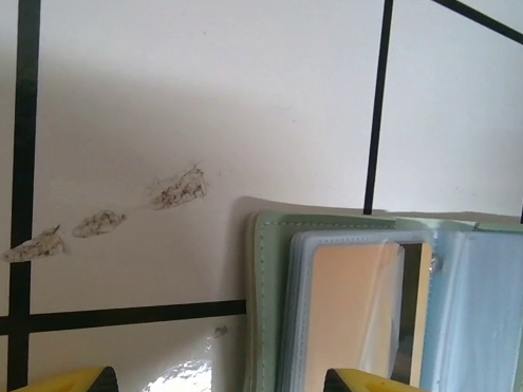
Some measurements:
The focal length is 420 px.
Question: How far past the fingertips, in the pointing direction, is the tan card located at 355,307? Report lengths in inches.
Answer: 1.2 in

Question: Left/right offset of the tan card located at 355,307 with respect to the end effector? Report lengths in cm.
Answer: Right by 3.9 cm

